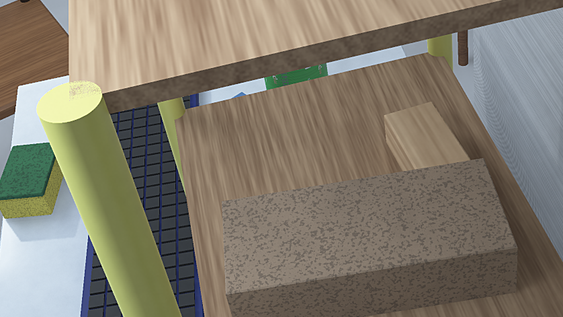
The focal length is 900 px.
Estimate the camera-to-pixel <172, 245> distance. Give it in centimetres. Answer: approximately 97.8 cm
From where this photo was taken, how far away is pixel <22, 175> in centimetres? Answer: approximately 107.3 cm
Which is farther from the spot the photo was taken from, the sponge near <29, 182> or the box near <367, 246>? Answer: the sponge
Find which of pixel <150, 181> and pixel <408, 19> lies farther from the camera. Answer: pixel <150, 181>
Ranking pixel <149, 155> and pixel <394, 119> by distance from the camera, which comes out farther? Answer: pixel <149, 155>
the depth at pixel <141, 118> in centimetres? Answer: approximately 115.4 cm
